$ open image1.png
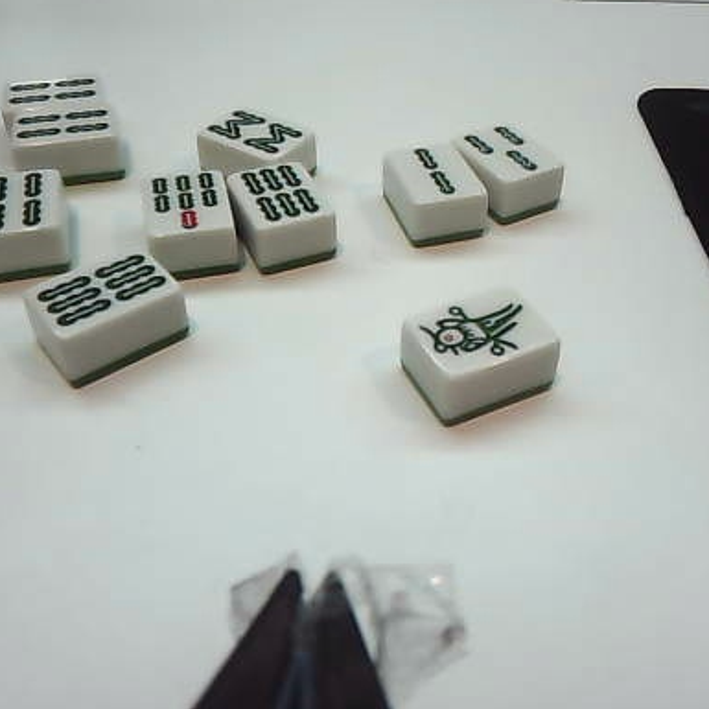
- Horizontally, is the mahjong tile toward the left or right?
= left
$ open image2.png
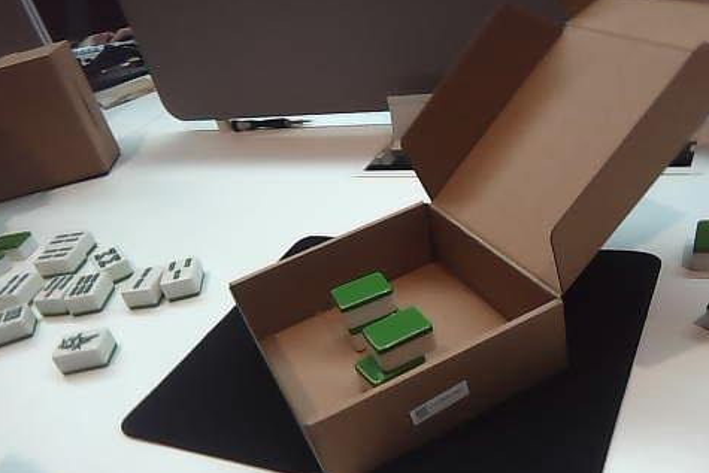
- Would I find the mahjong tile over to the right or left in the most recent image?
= left
